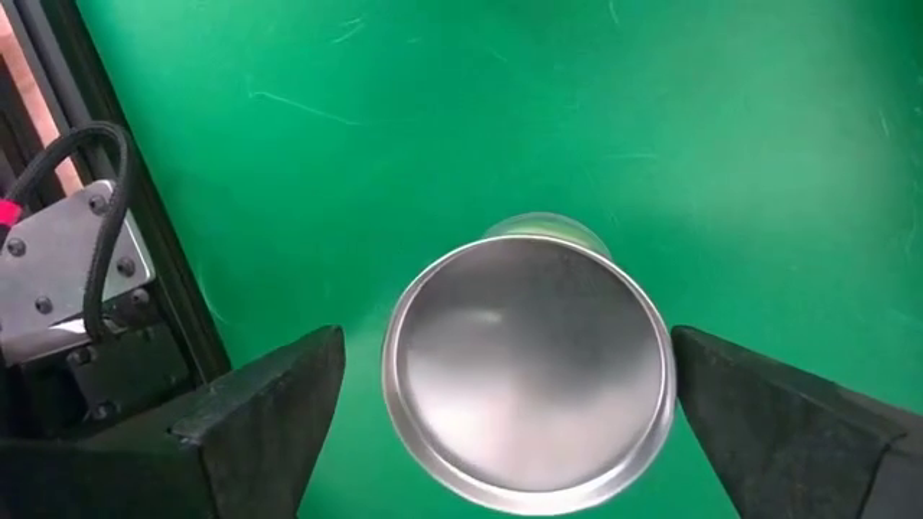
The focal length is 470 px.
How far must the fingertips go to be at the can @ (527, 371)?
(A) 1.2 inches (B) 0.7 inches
(B) 0.7 inches
